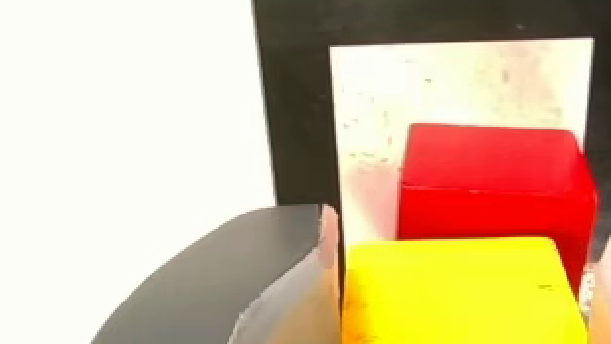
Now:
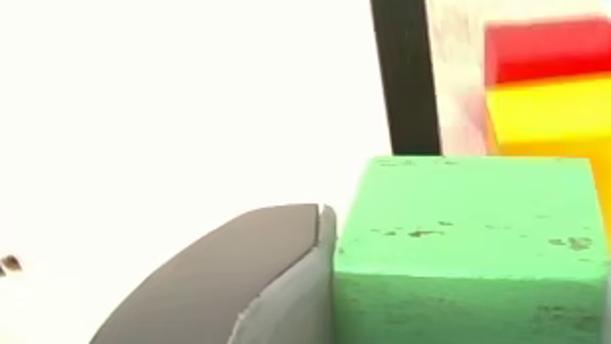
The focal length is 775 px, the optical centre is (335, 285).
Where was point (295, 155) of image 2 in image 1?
[160, 254]
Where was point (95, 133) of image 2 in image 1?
out of view
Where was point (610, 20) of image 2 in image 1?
[576, 140]
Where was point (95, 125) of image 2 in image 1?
out of view
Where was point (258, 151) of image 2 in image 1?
[113, 243]
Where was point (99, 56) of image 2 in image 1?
out of view
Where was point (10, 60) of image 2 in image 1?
out of view
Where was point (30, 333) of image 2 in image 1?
out of view
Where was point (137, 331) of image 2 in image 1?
on the gripper
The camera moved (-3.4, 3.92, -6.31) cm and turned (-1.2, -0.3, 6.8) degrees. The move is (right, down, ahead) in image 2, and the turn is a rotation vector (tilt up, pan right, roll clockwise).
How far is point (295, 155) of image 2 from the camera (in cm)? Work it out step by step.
Match in image 1: (160, 254)
Lens distortion: small
With the camera's turn undone = (160, 254) rotated by (1.2, 0.3, -6.8) degrees = (161, 259)
Shift in x = 161 - 295 = -134 px
Pixels from centre = 161 - 335 = -174 px
Depth = (focal length * move right - pixels from centre * move ahead) / shift = (775 * (-3.4) - (-174) * (-6.31)) / (-134) = (-2635 - 1097.94) / (-134) = -3732.94 / (-134) = 27.9 cm
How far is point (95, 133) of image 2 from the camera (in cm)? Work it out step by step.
Match in image 1: out of view, so can't triangulate
Estimated depth: about 28.0 cm
